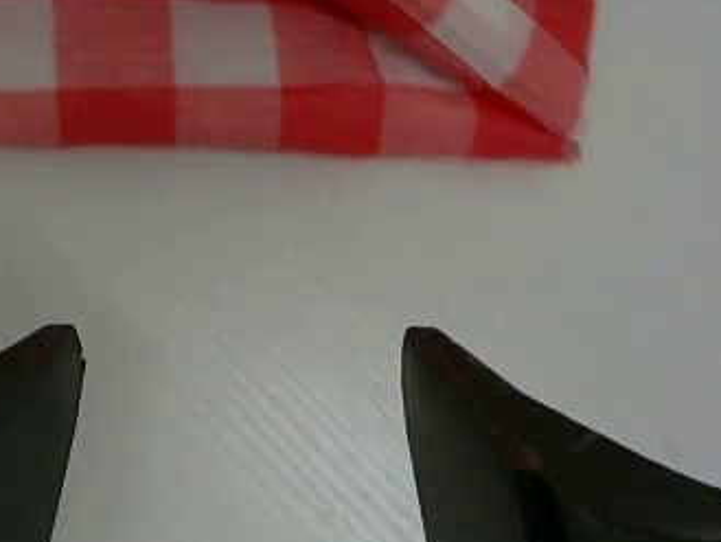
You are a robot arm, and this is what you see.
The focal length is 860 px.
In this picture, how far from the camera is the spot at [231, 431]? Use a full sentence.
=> From the look of it, the spot at [231, 431] is 25.8 cm from the camera.
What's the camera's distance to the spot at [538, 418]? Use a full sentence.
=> From the viewpoint of this photo, the spot at [538, 418] is 10.3 cm away.
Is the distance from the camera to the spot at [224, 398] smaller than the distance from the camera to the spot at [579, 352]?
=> yes
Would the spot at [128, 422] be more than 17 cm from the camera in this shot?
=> yes
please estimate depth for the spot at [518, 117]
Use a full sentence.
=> In camera coordinates, the spot at [518, 117] has a depth of 28.0 cm.
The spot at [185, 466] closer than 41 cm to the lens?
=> yes
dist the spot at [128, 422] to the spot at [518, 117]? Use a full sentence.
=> The spot at [128, 422] and the spot at [518, 117] sit about 15.5 cm from each other.
